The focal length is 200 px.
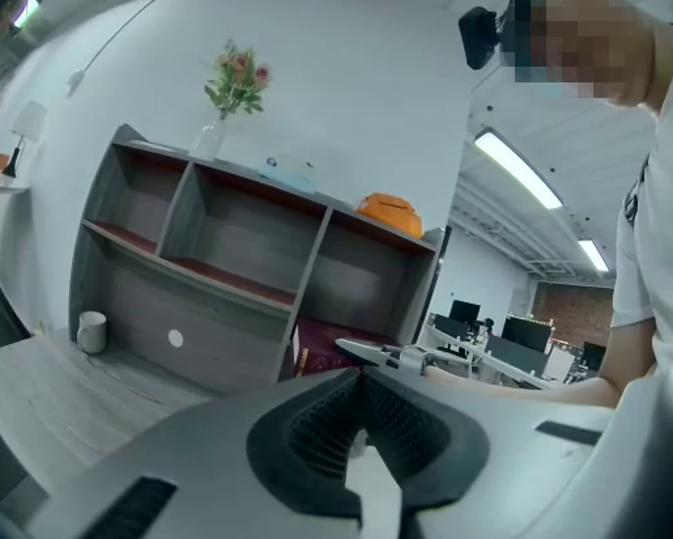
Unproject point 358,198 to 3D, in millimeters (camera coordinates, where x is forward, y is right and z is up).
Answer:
(521, 59, 197)

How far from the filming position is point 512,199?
1842mm

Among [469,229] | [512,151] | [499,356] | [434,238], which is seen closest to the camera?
[434,238]

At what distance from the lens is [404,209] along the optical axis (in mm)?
434

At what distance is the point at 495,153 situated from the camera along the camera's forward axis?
111.2cm

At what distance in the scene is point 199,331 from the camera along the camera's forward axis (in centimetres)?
48.5

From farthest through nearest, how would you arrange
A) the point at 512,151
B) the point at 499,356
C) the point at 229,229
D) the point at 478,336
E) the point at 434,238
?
the point at 478,336 > the point at 499,356 > the point at 512,151 > the point at 229,229 > the point at 434,238

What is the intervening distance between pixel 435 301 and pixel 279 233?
113.37 inches

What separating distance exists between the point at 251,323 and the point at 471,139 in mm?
2314

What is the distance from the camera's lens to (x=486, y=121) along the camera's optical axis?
121.7cm

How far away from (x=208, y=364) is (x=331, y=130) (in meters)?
0.754

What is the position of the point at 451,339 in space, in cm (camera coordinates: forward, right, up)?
(223.7, 148.5, -93.4)

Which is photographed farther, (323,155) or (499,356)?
(499,356)

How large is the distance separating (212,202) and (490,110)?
2.112 metres

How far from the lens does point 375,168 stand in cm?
52.5

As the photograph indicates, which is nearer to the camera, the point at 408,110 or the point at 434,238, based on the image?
the point at 434,238

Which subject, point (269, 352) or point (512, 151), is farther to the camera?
point (512, 151)

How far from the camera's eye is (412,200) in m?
0.539

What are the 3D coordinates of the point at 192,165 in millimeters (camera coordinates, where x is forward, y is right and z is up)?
(353, -313, 218)

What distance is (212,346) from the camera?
1.604 feet

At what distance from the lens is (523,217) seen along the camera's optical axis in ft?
6.589

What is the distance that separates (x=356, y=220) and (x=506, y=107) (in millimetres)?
1913

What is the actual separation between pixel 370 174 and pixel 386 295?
34.7 cm
